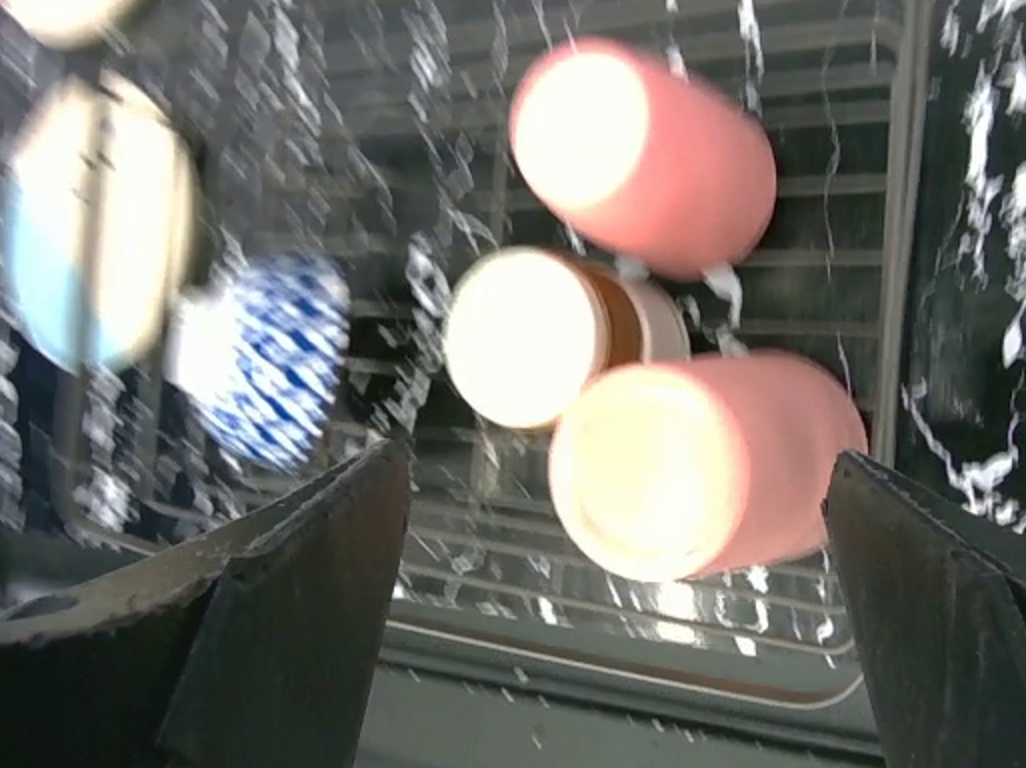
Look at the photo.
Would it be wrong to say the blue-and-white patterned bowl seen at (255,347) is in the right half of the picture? yes
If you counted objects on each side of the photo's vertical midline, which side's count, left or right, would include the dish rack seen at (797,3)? right
